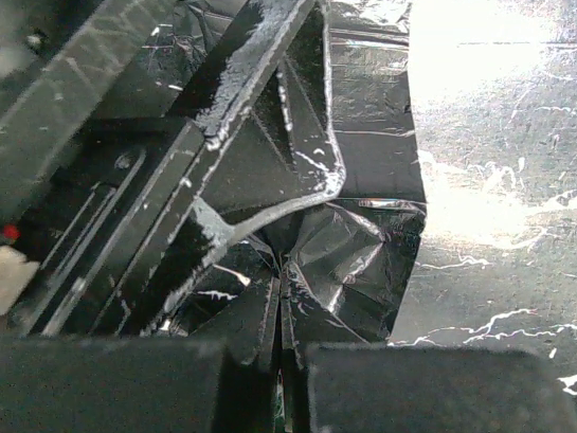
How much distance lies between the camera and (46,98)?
0.231ft

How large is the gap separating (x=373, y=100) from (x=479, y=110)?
56 millimetres

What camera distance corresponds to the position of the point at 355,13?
0.203 metres

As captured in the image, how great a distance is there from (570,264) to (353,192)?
0.140 metres

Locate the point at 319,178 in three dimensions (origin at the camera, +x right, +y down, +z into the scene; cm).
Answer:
(1.1, -1.4, 15.1)

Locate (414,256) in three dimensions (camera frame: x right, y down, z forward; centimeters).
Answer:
(7.1, 2.3, 23.3)

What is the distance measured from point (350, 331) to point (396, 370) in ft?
0.161

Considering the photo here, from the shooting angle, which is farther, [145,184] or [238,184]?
[238,184]

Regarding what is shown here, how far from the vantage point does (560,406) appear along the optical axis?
31 millimetres

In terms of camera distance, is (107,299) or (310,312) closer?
(107,299)

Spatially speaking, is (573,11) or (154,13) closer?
(154,13)

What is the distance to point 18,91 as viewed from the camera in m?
0.068

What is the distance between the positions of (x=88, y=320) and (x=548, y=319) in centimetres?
26.5

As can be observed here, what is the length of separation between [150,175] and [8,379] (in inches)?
2.07

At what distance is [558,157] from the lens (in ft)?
0.723

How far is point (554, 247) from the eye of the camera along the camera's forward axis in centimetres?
23.5

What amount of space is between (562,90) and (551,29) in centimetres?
3.1

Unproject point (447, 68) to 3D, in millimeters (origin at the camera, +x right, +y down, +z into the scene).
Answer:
(80, -75, 209)

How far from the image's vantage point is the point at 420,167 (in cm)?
22.3

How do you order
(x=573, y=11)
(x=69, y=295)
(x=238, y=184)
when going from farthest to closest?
(x=573, y=11) > (x=238, y=184) > (x=69, y=295)

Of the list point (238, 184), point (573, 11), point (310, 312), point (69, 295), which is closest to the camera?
point (69, 295)

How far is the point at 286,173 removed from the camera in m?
0.136

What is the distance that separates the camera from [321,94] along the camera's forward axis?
0.135 m
